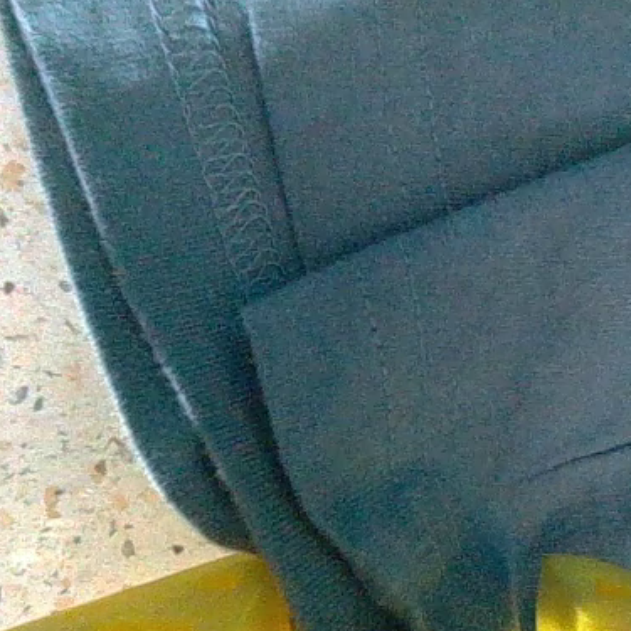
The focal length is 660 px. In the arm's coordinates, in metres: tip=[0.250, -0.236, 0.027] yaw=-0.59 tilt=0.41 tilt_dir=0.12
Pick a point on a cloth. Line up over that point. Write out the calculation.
Cloth: at (431, 337)
Going straight down, the gripper lands at: (416, 586)
Error right in the picture ≈ 0.001 m
Error up in the picture ≈ 0.037 m
Picture right, in the arm's axes = (cos(yaw), sin(yaw)) = (cos(-0.59), sin(-0.59)) = (0.831, -0.556)
Picture up, in the arm's axes = (-sin(yaw), cos(yaw)) = (0.556, 0.831)
Move = error right · picture right + error up · picture up = 0.001 · (0.831, -0.556) + 0.037 · (0.556, 0.831) = (0.021, 0.030) m
New position = tip + move = (0.250, -0.236) + (0.021, 0.030) = (0.271, -0.206) m
Length of the move = √(0.021² + 0.030²) = 0.037 m
Lined up already (within 0.02 m)? 0.037 ≥ 0.02, so no
